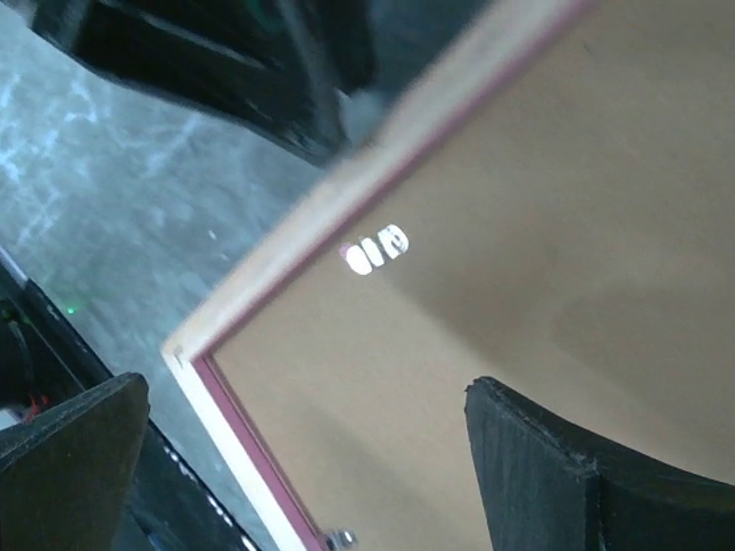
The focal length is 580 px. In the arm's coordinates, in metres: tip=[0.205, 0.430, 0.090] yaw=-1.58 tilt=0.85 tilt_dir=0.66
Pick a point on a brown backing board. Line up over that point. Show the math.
Brown backing board: pixel (636, 271)
Spot straight below the gripper: (421, 332)
Error right in the image: about 0.064 m
Error up in the image: about 0.028 m
Image right, in the arm's axes = (cos(yaw), sin(yaw)) = (cos(-1.58), sin(-1.58)) = (-0.009, -1.000)
Image up, in the arm's axes = (-sin(yaw), cos(yaw)) = (1.000, -0.009)
Move = error right * image right + error up * image up = 0.064 * (-0.009, -1.000) + 0.028 * (1.000, -0.009) = (0.027, -0.064) m
New position = tip + move = (0.205, 0.430) + (0.027, -0.064) = (0.232, 0.366) m
Distance to move = sqrt(0.027^2 + (-0.064)^2) = 0.069 m
Lined up before moving (within 0.02 m)? 0.069 >= 0.02, so no
